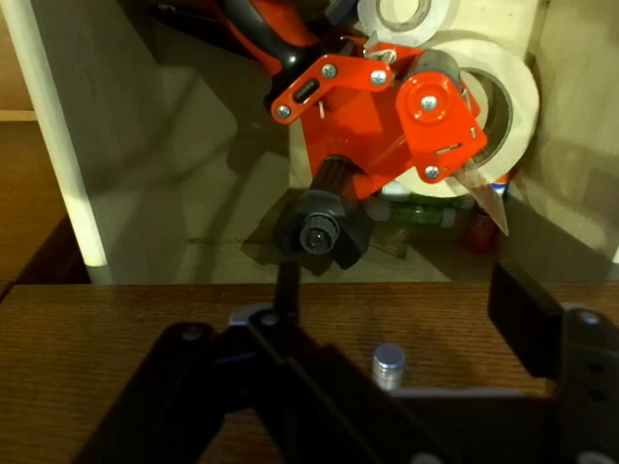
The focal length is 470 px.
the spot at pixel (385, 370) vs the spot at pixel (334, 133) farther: the spot at pixel (334, 133)
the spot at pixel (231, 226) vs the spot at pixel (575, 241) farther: the spot at pixel (231, 226)
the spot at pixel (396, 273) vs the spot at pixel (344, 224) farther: the spot at pixel (396, 273)
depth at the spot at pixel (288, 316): 12.5 cm
